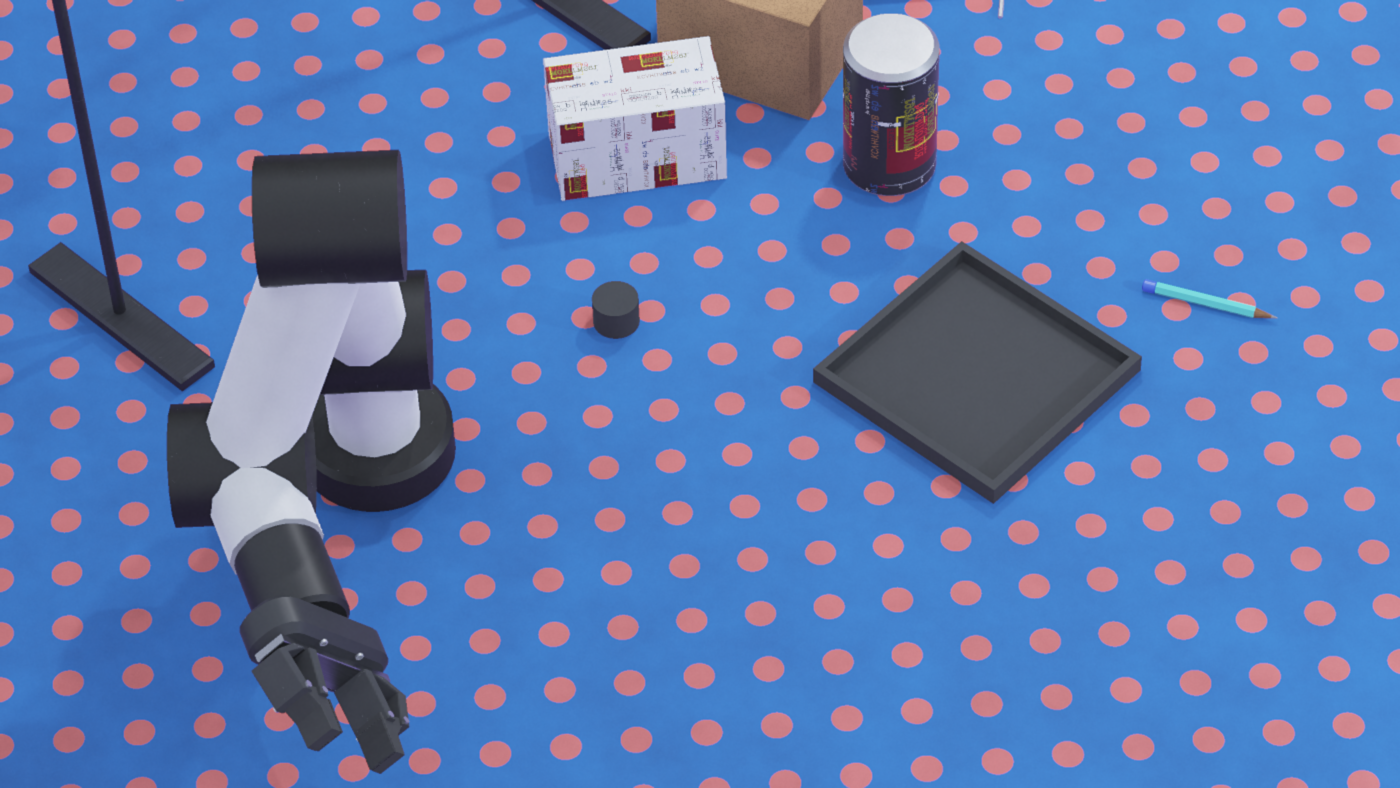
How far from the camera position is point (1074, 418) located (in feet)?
9.14

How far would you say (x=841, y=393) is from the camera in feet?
9.22

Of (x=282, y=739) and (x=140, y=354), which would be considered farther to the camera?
(x=140, y=354)

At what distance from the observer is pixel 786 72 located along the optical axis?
2961 millimetres

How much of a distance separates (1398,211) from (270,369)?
0.85 metres

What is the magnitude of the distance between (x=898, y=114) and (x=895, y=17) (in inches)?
2.69

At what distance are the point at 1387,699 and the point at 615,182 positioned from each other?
2.189 feet

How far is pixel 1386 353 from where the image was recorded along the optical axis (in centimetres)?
283.4

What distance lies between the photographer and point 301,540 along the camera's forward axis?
2.55 m

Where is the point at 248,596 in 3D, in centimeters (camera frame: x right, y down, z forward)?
(-27.5, 12.3, 255.0)

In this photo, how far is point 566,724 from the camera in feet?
8.70

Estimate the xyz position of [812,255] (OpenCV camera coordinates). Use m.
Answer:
(0.078, -0.096, 2.905)

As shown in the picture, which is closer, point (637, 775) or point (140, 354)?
point (637, 775)

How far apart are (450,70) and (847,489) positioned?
19.04 inches

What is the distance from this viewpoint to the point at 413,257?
2.91m

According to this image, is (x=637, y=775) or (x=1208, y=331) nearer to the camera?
(x=637, y=775)

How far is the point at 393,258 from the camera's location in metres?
2.45
